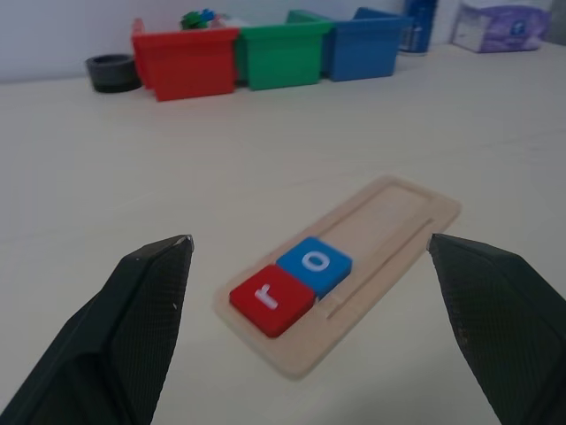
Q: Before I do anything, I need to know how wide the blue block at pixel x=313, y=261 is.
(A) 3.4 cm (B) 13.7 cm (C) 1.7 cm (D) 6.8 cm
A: (A)
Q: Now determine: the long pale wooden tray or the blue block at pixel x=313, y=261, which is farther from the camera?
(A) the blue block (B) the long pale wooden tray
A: (B)
